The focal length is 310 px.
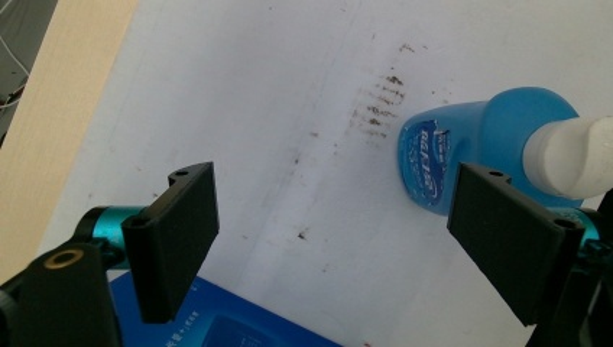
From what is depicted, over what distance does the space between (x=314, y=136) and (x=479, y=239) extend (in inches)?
9.31

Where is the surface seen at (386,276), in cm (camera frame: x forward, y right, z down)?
(32.2, 8.2, 10.6)

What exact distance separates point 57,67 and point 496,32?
44.8cm

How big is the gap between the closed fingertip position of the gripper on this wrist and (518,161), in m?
0.09

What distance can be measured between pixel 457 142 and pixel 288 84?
18.2 centimetres

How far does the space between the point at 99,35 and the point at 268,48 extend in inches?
6.91

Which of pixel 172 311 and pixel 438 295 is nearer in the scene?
pixel 172 311

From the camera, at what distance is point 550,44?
305 mm

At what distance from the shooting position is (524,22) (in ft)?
1.00

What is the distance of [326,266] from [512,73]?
0.27 meters

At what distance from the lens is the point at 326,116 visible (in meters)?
0.31

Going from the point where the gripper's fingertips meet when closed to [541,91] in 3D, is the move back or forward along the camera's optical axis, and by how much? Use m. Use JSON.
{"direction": "forward", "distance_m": 0.039}

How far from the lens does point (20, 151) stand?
0.33 meters

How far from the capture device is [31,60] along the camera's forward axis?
1.186 ft

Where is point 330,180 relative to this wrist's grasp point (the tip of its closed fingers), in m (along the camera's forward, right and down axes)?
(0.203, 0.014, -0.001)

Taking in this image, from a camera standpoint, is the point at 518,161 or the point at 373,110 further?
the point at 373,110

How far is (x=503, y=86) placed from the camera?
1.012ft

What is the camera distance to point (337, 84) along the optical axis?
311 mm

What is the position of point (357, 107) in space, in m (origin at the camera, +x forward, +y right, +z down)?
(0.312, 0.051, -0.066)

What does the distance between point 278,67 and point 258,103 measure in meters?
0.04

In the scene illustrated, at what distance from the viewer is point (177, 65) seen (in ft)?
1.03

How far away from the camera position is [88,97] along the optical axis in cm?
32.4

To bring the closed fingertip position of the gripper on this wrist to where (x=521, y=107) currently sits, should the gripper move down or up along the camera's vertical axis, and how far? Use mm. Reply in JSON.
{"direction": "up", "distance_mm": 39}

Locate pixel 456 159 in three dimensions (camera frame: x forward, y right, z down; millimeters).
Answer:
(182, 87, -8)

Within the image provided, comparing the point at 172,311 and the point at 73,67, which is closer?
the point at 172,311

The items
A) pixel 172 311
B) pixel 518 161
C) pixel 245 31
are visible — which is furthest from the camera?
pixel 245 31

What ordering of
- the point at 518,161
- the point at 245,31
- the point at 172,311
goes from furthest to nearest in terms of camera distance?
1. the point at 245,31
2. the point at 518,161
3. the point at 172,311
